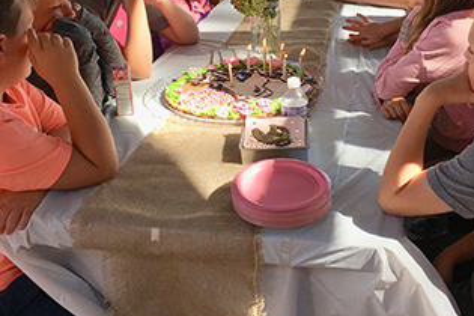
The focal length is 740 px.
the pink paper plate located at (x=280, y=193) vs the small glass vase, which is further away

the small glass vase

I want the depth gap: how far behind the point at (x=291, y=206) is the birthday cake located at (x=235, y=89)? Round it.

about 0.5 metres

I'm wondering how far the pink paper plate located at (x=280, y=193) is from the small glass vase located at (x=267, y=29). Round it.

about 0.7 metres

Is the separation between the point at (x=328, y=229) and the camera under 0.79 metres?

nope

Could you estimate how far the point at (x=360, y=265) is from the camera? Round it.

about 1.4 metres

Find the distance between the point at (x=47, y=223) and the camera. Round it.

about 1.5 metres

